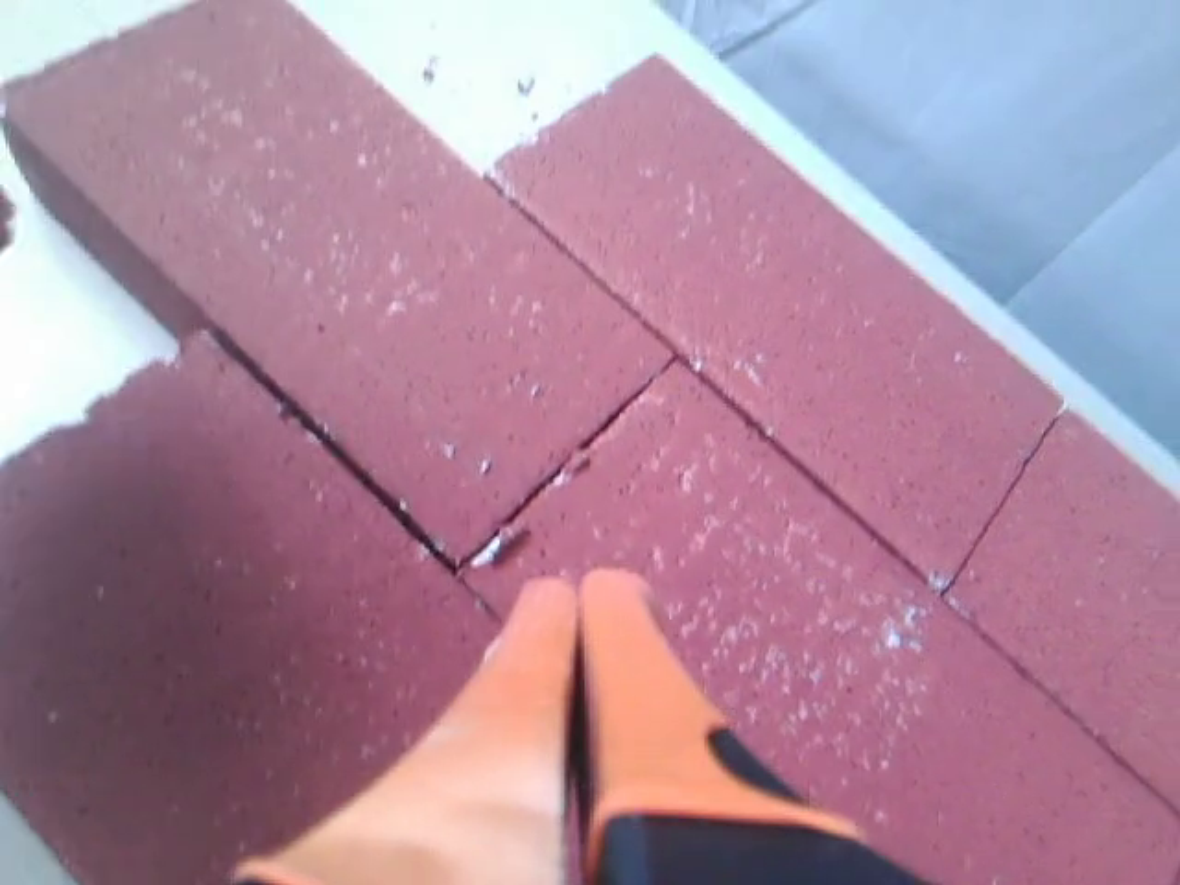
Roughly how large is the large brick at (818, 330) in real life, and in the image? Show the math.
Physical size ~ 23.3 cm
Edge pixels: (574, 111), (1002, 496)
Size in pixels = sqrt((1002 - 574)**2 + (496 - 111)**2) = 576 px
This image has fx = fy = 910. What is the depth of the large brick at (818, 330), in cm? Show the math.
Depth = focal length * physical size / size in pixels = 910 * 23.3 / 576 = 36.8 cm
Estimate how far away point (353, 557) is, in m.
0.28
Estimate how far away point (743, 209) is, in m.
0.39
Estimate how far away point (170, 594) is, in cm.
26.1
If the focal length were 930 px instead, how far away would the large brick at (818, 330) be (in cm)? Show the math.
Depth = focal length * physical size / size in pixels = 930 * 23.3 / 576 = 37.6 cm
